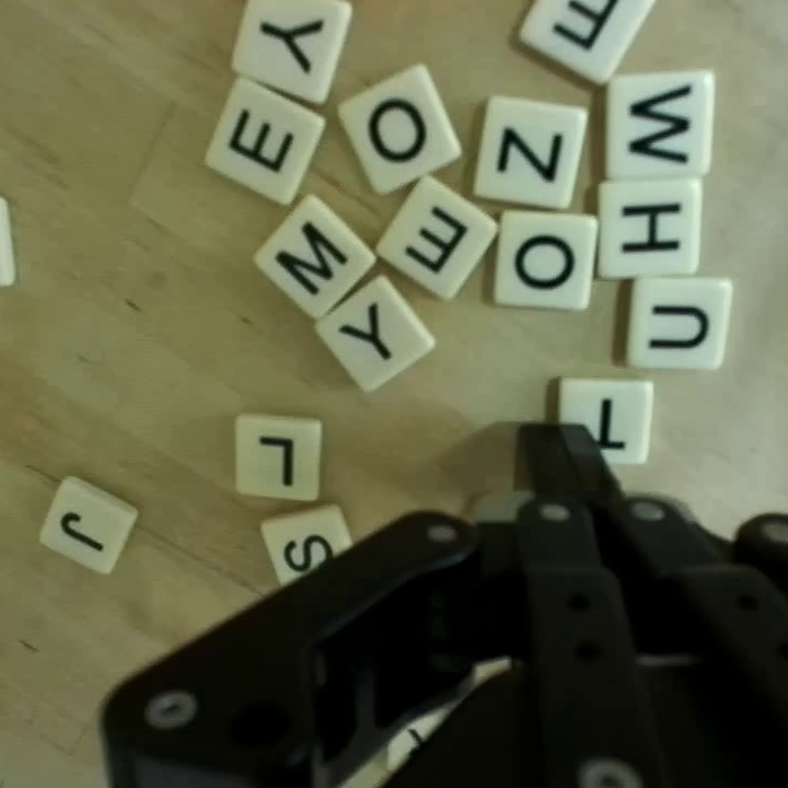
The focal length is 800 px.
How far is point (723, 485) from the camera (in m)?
0.17
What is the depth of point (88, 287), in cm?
17.4
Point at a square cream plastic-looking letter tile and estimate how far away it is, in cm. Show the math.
Position in the image: (89, 521)
Edge pixels: (50, 506), (124, 543)
Size in the image = √((124 − 50)² + (543 − 506)²) = 83 px
Real size ≈ 1.9 cm
Depth = focal length × real size / size in the image = 800 × 1.9 / 83 = 18.3 cm
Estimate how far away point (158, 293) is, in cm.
17.3
